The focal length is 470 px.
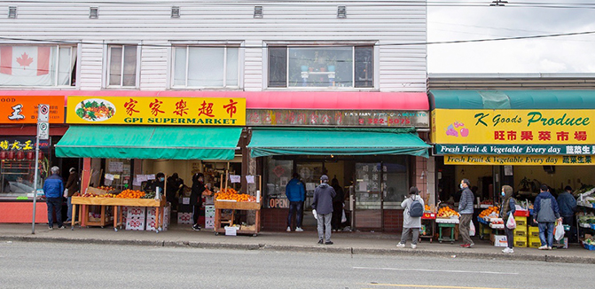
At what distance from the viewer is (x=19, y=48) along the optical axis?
585 inches

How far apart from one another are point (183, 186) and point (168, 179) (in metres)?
0.93

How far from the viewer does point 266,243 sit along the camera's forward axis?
11.7 metres

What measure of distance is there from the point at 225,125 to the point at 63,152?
4.46m

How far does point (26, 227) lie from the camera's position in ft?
43.8

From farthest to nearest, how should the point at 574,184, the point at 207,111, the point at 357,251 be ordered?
the point at 574,184 → the point at 207,111 → the point at 357,251

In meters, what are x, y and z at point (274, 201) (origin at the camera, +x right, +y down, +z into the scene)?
(-0.70, 1.75, 14.26)

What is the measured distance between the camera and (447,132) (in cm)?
1272

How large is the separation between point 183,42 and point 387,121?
6722 mm

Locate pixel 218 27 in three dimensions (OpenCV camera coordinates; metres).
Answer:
(-2.44, -3.60, 14.40)

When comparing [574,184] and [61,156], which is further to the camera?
[574,184]

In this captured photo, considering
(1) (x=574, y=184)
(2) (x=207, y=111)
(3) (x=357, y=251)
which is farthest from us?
(1) (x=574, y=184)

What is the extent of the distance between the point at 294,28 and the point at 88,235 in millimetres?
8288

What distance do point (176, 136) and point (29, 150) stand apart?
15.5ft

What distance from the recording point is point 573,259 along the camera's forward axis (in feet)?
35.7

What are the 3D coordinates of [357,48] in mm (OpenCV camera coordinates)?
(1872, -2987, 14477)

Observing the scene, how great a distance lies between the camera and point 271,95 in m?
13.7

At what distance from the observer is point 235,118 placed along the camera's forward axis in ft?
44.2

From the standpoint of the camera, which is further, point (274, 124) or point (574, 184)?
point (574, 184)

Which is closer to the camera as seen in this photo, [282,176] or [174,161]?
[282,176]

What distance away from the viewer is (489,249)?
11719 mm

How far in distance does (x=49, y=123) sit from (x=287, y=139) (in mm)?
7037

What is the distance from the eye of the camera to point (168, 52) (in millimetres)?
14398
